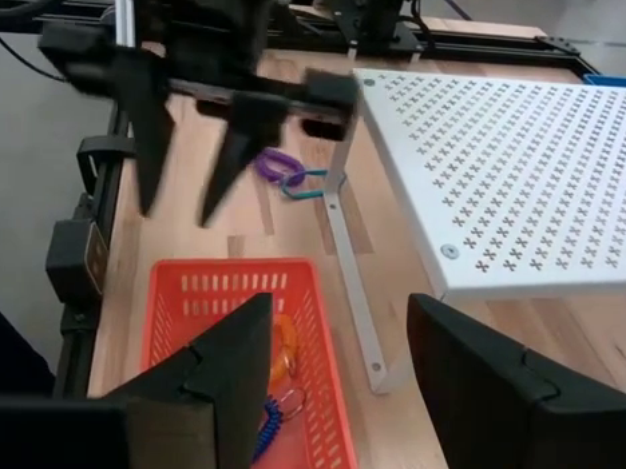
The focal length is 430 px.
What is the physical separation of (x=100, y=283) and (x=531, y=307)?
0.36 meters

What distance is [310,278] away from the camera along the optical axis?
30.2cm

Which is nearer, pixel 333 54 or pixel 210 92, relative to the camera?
pixel 210 92

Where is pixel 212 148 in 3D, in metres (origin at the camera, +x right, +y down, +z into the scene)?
(-0.111, -0.093, 0.472)

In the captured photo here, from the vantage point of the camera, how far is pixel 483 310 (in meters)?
0.38

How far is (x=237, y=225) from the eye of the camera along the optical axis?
0.40 m

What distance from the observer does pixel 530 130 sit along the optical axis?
13.04 inches

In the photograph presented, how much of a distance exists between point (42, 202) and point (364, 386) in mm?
1571

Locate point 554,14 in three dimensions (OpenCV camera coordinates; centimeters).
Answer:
(211.2, -193.5, 386.1)

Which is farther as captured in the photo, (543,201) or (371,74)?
(371,74)

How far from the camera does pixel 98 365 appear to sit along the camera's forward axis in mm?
293

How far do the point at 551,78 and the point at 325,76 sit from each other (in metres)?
0.67

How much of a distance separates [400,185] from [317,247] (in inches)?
5.93

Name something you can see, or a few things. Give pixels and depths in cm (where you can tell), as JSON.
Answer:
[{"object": "tray", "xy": [187, 305], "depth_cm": 31.6}, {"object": "purple-blue coil", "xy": [268, 424]}]

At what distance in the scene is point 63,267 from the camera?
11.13 inches

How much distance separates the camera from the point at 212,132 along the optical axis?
1.610 ft

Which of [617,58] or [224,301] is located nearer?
[224,301]

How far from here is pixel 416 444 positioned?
29.4 centimetres
